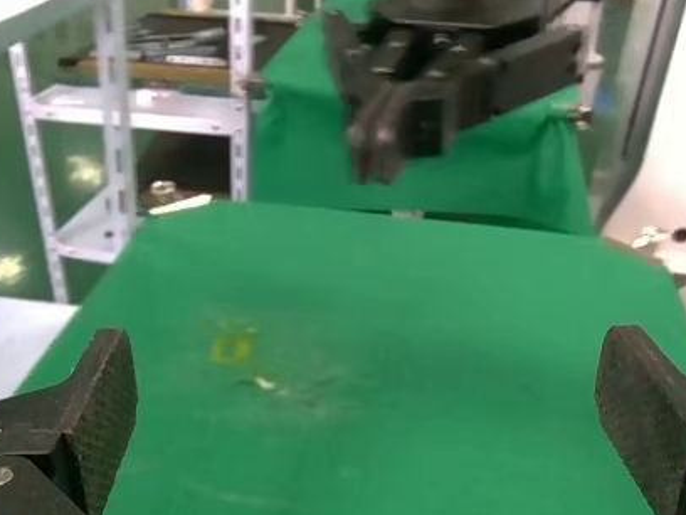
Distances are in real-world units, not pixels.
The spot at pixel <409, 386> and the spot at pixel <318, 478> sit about 5.3 in from each other.
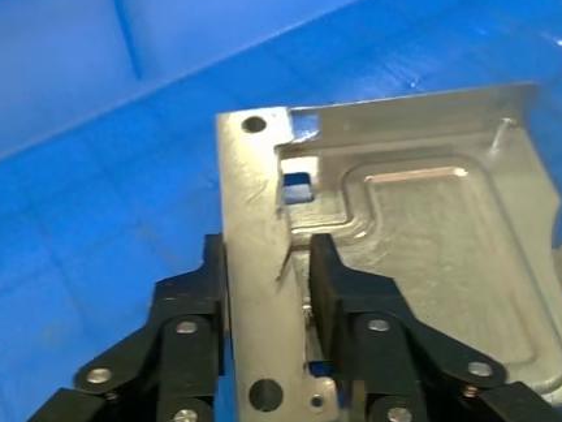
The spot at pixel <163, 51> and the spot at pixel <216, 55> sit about 1.4 in from each other.
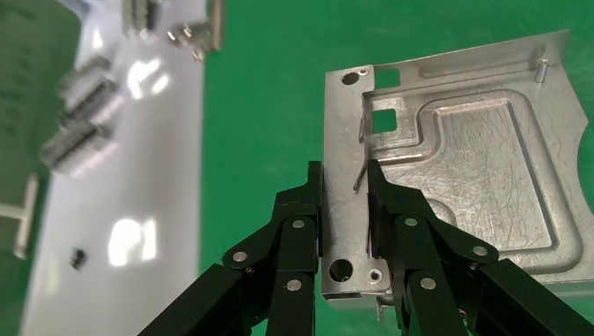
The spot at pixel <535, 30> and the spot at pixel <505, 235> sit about 4.7 in from each other.
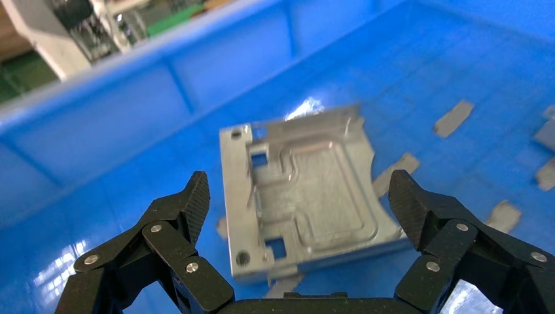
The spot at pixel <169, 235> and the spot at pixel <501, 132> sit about 11.7 in from each other.
